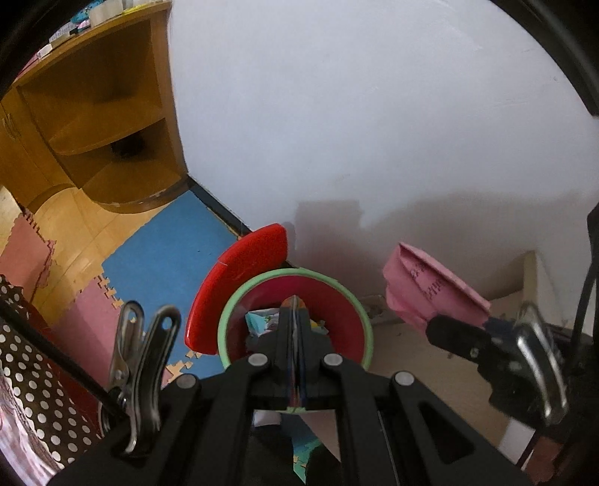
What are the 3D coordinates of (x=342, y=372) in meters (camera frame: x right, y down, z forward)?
(0.018, 0.042, 0.072)

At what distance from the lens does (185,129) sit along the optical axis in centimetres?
56.2

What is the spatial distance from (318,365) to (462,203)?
0.28 meters

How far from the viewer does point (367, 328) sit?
345 mm

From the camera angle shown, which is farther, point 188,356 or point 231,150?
point 188,356

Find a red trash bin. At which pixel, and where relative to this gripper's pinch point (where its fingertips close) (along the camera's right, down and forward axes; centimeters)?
(348,318), offset (10.4, 8.0, 26.3)

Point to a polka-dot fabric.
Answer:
(34, 374)

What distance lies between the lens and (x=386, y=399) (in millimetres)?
63

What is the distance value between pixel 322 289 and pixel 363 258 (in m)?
0.14

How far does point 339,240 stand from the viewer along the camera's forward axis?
0.48 meters

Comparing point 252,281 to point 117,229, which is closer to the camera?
point 252,281

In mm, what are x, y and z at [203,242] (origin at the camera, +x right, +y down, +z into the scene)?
(-339, -47, 843)

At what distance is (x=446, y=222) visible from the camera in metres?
0.27

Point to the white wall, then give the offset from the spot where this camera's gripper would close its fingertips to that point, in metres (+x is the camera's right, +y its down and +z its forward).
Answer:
(374, 131), offset (0.109, -0.195, 0.123)

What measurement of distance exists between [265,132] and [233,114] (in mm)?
92

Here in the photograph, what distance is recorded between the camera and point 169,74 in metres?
0.39

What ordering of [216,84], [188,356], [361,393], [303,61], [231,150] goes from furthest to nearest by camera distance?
1. [188,356]
2. [231,150]
3. [216,84]
4. [303,61]
5. [361,393]

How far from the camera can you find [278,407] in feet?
0.22

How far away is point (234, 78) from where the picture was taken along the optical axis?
316mm

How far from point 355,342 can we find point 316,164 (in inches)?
12.64
